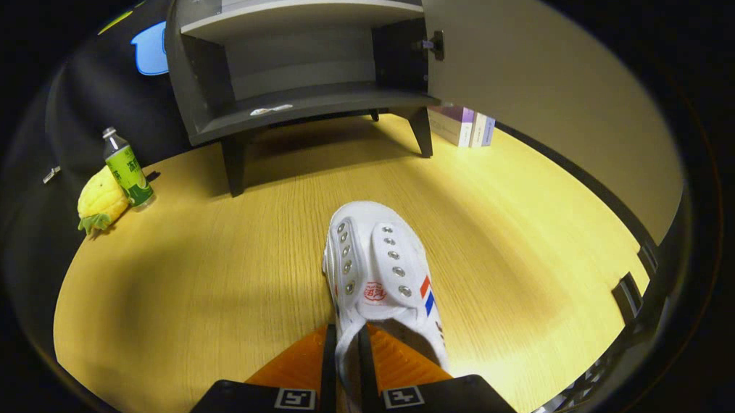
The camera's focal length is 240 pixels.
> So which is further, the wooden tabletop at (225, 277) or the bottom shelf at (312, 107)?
bottom shelf
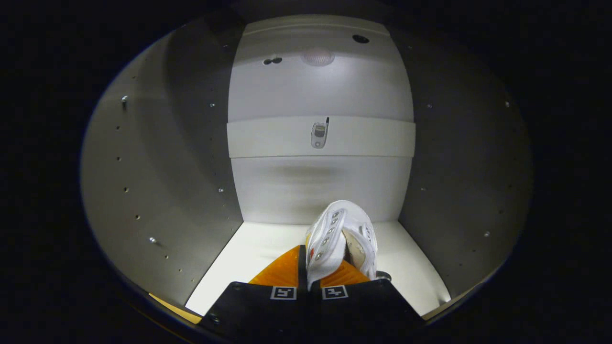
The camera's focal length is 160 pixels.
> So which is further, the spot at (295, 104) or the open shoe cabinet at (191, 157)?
spot at (295, 104)
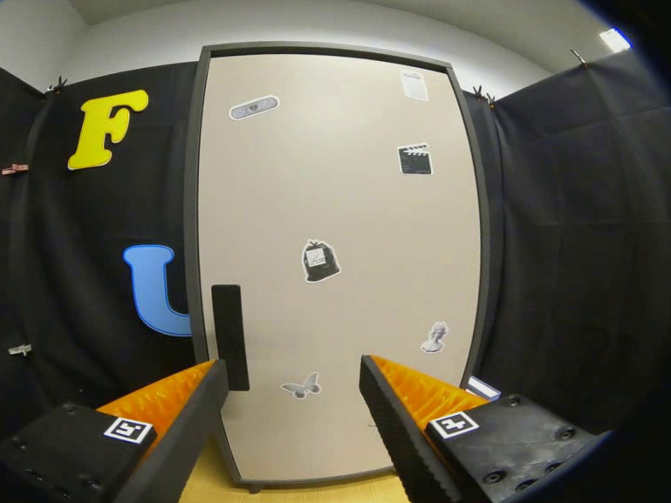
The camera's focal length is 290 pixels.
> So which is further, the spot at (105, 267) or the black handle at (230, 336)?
spot at (105, 267)
